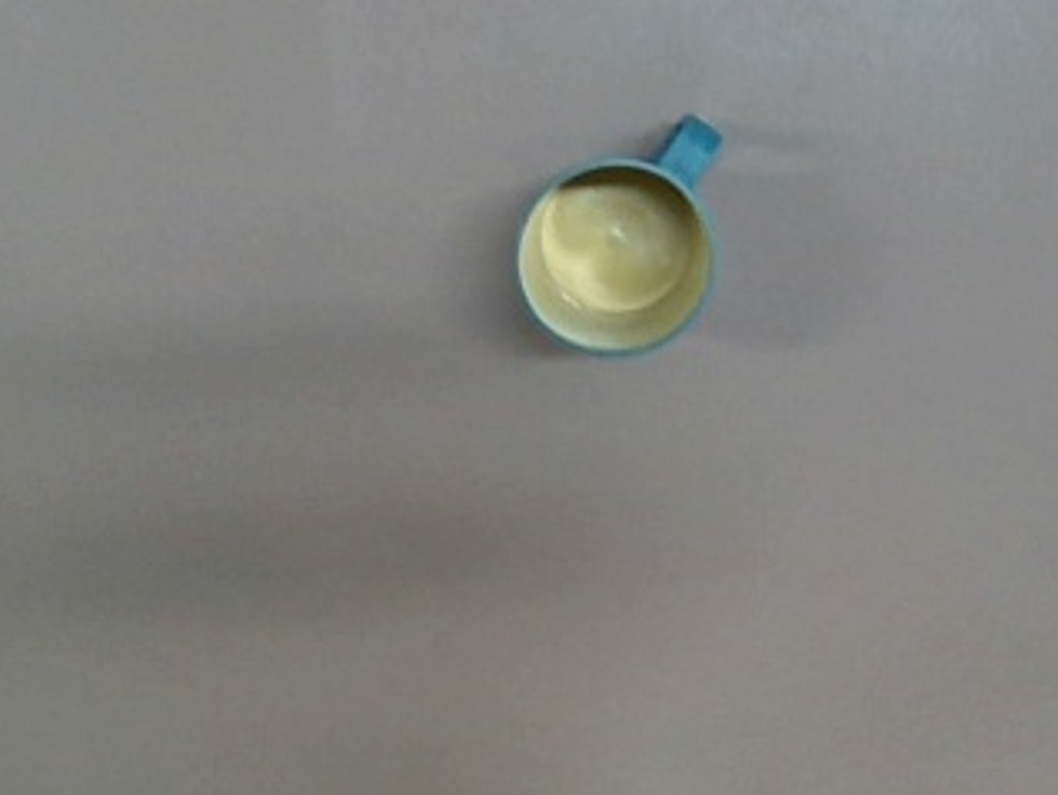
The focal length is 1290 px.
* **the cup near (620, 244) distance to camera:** 60.6 cm
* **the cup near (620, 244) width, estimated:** 8.8 cm
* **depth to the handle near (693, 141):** 57.7 cm
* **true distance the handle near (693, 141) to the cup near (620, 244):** 6.2 cm
